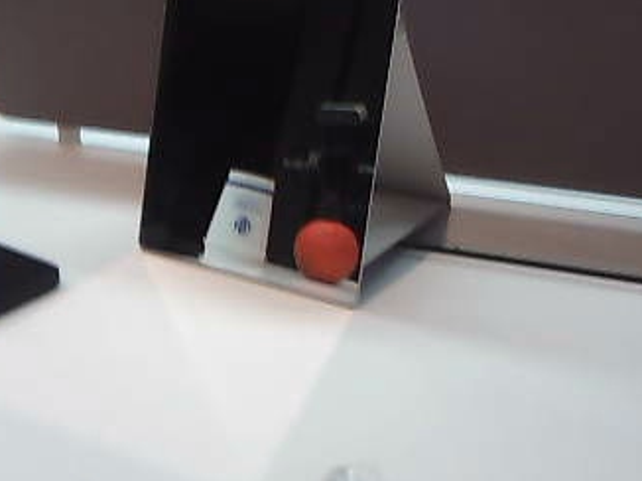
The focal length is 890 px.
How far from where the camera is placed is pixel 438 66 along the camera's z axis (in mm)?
812

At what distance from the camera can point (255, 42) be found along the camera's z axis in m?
0.669

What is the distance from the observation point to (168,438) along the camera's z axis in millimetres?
522

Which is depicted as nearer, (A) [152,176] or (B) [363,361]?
(B) [363,361]

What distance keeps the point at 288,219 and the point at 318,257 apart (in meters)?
0.037

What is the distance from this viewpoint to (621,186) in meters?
0.818

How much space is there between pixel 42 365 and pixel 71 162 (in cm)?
37.2

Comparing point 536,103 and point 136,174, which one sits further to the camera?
point 136,174

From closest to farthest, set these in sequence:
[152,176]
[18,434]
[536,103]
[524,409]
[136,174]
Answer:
1. [18,434]
2. [524,409]
3. [152,176]
4. [536,103]
5. [136,174]

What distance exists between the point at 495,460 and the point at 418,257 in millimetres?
253

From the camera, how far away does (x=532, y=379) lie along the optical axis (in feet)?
1.926

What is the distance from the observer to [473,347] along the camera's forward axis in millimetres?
619

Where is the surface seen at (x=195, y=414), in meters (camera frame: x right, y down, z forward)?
(-0.074, 0.103, 0.542)

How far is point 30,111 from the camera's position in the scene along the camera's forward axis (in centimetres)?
95.0

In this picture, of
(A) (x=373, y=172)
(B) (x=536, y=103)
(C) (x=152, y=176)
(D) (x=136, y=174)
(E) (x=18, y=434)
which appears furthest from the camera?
(D) (x=136, y=174)

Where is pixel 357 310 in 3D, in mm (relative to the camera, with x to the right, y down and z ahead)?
(26, 50, 658)

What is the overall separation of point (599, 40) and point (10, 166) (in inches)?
22.60

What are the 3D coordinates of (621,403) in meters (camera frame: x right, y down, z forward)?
(0.184, 0.099, 0.568)

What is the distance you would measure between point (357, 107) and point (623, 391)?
258 mm

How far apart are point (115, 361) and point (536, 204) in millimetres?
442

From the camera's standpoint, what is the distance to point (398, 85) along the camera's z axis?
2.153 ft

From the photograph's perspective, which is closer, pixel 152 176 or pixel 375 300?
pixel 375 300

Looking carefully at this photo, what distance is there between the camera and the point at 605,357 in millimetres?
615
